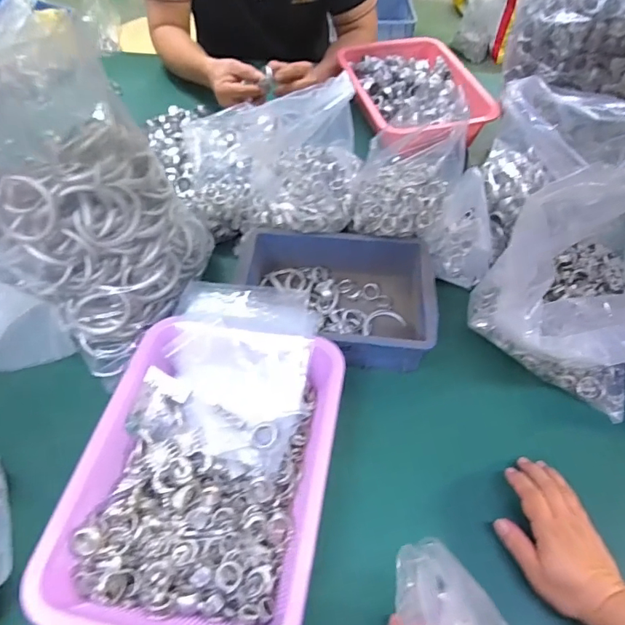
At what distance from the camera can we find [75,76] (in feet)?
1.714

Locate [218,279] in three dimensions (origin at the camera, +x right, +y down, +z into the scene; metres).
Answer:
(-0.135, -0.047, 0.676)

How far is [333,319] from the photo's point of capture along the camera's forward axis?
607 millimetres

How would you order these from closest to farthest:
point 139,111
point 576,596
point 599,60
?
1. point 576,596
2. point 599,60
3. point 139,111

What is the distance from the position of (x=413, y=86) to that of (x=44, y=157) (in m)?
0.604

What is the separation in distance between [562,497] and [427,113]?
638 mm

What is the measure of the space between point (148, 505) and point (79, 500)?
0.064 metres

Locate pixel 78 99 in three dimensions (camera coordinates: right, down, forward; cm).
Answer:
(-25.8, -23.6, 52.4)

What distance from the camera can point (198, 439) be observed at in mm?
491

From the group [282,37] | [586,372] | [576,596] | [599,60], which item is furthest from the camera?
[282,37]

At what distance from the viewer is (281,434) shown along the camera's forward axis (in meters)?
0.496

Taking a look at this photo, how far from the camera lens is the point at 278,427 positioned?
0.499m

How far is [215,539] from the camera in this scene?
17.28 inches

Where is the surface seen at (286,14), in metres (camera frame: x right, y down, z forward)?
(-0.054, -0.619, 0.970)

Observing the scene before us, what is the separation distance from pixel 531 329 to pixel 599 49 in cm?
45.0

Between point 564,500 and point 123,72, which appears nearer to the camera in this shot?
point 564,500

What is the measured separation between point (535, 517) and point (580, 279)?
0.296m

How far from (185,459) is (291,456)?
10.7 cm

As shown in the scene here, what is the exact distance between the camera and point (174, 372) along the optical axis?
539 millimetres

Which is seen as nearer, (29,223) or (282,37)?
(29,223)

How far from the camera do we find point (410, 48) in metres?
0.926

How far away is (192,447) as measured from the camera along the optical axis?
0.478 metres

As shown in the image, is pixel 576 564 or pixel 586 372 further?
pixel 586 372
